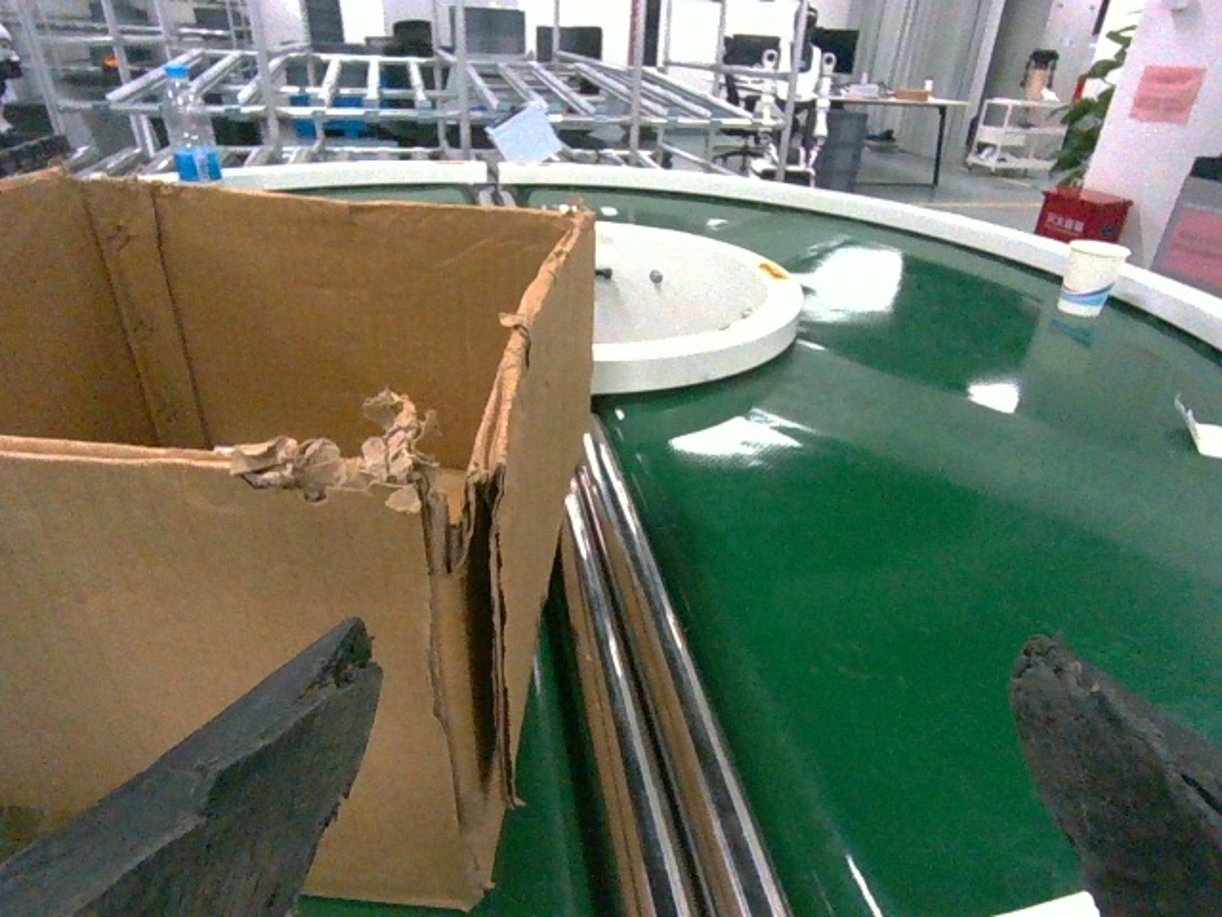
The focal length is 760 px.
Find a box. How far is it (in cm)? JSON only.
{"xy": [249, 478], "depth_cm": 17.8}
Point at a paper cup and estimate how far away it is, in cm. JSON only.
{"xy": [1093, 274], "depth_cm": 98.3}
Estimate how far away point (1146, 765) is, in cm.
7.7
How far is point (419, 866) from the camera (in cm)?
27.1
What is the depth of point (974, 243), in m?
1.287
